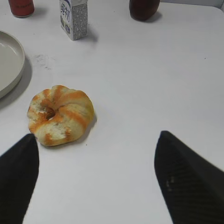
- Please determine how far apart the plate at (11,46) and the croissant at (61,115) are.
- Around 22.6 centimetres
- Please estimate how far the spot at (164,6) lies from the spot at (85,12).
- Around 24.9 centimetres
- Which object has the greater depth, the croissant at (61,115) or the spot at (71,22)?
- The spot at (71,22)
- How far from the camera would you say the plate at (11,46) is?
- Around 45.7 centimetres
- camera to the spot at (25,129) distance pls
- Around 36.0 centimetres
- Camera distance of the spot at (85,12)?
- Around 46.8 centimetres
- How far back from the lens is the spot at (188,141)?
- Around 37.1 centimetres
